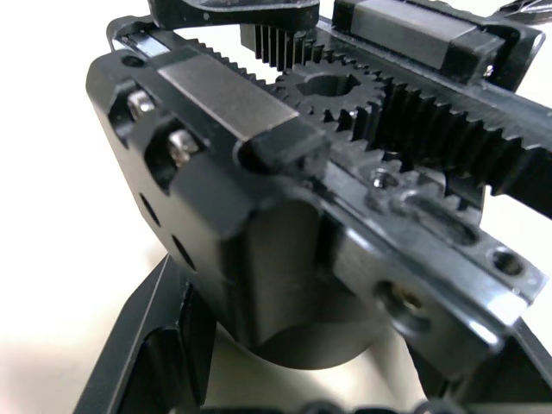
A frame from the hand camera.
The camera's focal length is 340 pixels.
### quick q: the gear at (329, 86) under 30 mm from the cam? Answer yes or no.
no

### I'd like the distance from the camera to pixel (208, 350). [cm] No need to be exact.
I'd estimate 8 cm.

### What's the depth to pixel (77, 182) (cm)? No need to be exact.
I'd estimate 12 cm.

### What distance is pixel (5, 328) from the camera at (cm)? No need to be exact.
It's 8 cm away.

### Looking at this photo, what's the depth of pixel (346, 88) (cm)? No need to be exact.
The depth is 6 cm.

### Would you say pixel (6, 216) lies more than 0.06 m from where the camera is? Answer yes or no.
yes

